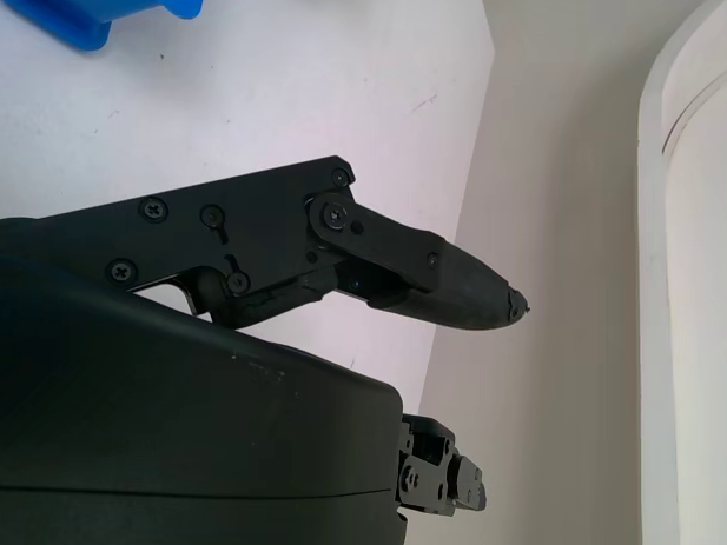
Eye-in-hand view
Input: From where this photo was taken, how far away is the surface at <572, 114>? No need to be exact. Write numbers in words.
Output: eighty centimetres
Input: Tell me how far it is between the surface at <572, 114> and the surface at <568, 102>. No need to be exact. Write numbers in words.
Output: three centimetres
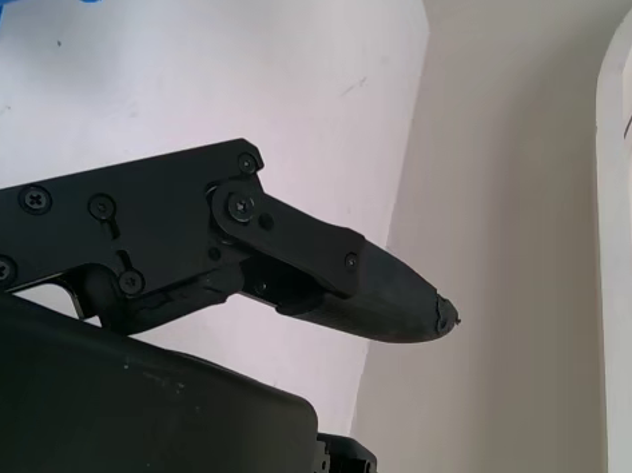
Input: From where this photo was taken, how far away is the surface at <605, 30>? No need to be exact. Write numbers in words.
Output: eighty-five centimetres
Input: Tell me how far it is between the surface at <545, 76> and the surface at <575, 111>. No need to be exact. Write numbers in words.
Output: eight centimetres
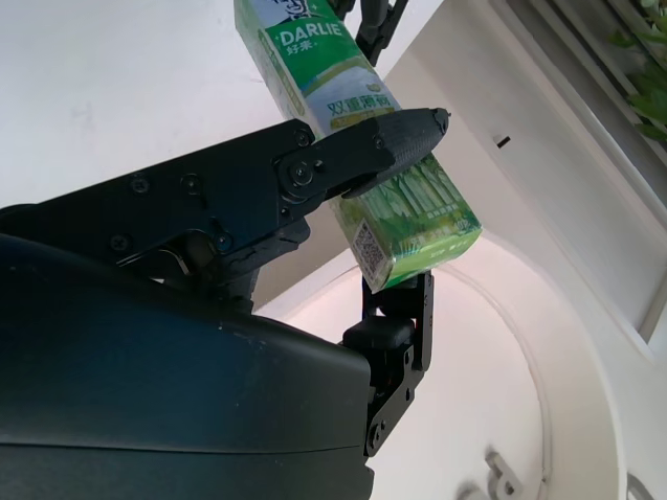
Input: From where this photo was taken, how far away is the surface at <559, 104>? No need to be exact. Write numbers in words.
Output: one hundred seven centimetres
Input: Tell me how far it is between the surface at <509, 146> and the surface at <454, 49>. No need to be exact. Write numbers in words.
Output: twenty-seven centimetres
